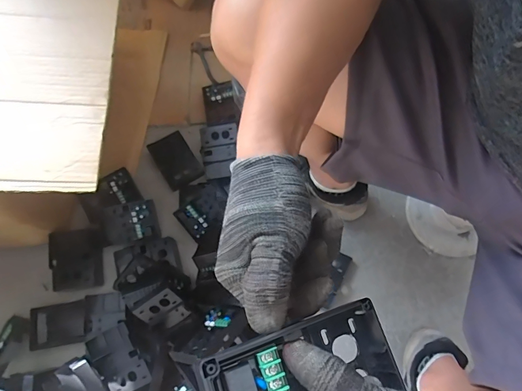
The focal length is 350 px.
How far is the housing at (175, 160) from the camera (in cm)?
84.2
